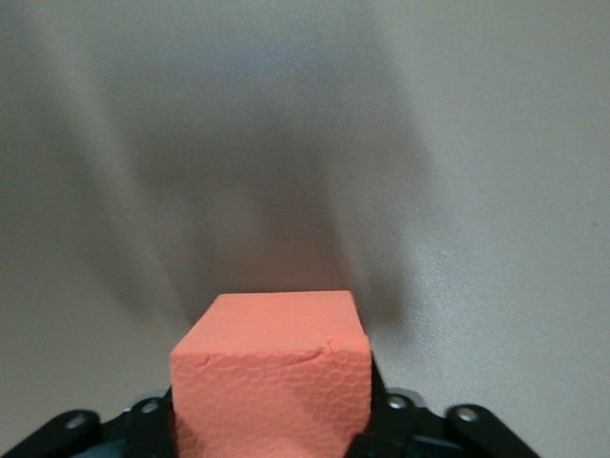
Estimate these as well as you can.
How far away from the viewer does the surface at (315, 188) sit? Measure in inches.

6.4

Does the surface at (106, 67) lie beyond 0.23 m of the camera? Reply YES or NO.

NO

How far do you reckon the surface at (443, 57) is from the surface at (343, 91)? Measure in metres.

0.043

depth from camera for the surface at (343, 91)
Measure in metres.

0.156

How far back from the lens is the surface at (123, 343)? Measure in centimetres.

17.9

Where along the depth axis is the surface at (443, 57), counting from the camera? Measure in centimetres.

15.1

